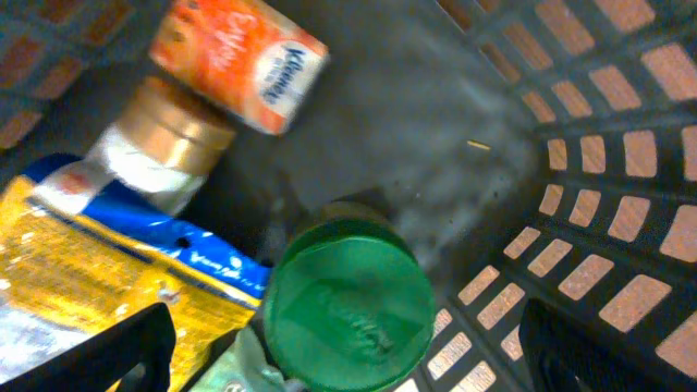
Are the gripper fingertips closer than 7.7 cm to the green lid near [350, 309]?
Yep
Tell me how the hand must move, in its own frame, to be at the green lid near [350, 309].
0.1 cm right; 2.5 cm down; 3.1 cm forward
